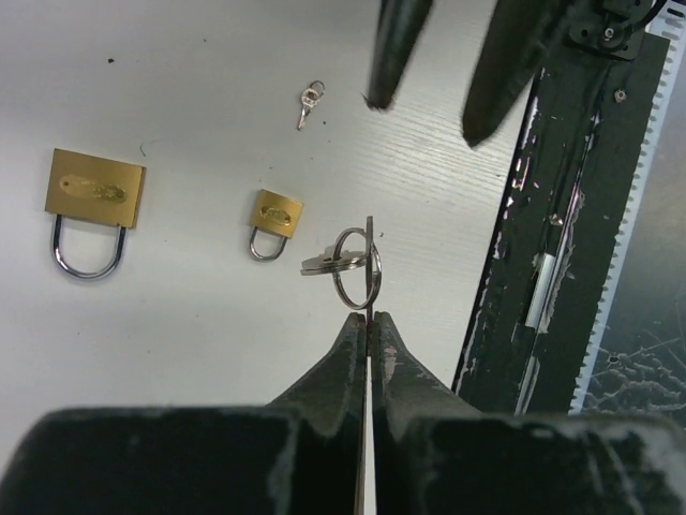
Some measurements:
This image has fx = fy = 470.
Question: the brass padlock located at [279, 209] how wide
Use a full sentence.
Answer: The brass padlock located at [279, 209] has a width of 3.7 centimetres.

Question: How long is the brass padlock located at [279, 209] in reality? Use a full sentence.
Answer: The length of the brass padlock located at [279, 209] is about 6.0 centimetres.

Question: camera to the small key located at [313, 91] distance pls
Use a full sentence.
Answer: The small key located at [313, 91] sits 38.7 centimetres from the camera.

